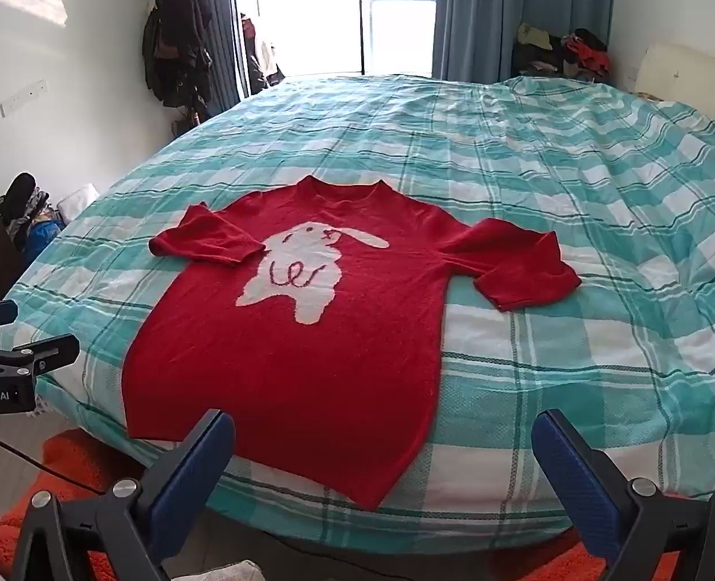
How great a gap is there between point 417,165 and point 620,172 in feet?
1.727

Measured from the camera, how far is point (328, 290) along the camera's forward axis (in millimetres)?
412

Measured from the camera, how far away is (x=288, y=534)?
0.952 feet

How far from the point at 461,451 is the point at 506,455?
0.042 meters

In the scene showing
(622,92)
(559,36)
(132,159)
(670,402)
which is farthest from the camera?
(132,159)

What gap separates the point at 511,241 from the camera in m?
0.462

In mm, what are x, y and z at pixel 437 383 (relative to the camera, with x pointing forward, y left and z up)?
(314, -75, -87)

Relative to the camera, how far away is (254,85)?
2771 mm

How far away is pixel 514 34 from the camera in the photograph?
66.29 inches

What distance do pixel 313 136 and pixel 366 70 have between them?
2.093m

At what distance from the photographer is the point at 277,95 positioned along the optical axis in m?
1.359

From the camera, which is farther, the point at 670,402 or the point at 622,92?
the point at 622,92

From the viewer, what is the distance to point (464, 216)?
55.3cm

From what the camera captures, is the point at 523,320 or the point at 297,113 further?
the point at 297,113

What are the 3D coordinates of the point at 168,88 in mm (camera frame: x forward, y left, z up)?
(2033, 1436, 1523)

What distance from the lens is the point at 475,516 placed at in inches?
10.23

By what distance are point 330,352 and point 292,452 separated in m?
0.106

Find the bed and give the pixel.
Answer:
[604, 238]
